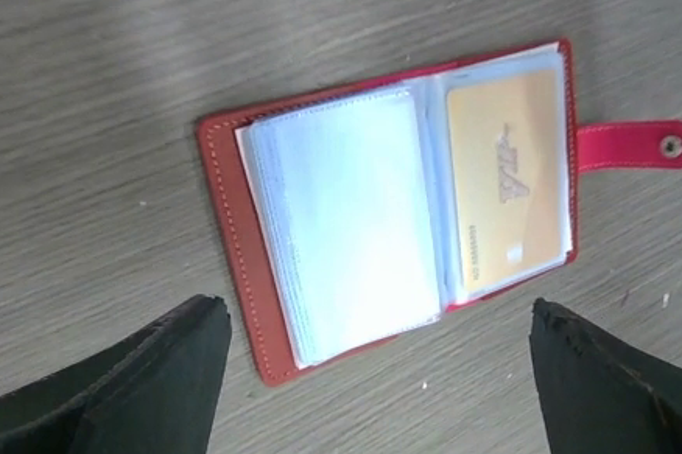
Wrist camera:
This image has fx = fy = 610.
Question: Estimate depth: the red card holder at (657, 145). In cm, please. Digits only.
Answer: 26.0

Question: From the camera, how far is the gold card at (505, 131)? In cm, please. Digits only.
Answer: 24.5

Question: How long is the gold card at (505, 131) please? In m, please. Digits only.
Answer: 0.085

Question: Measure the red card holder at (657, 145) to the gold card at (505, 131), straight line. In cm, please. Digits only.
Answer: 7.0

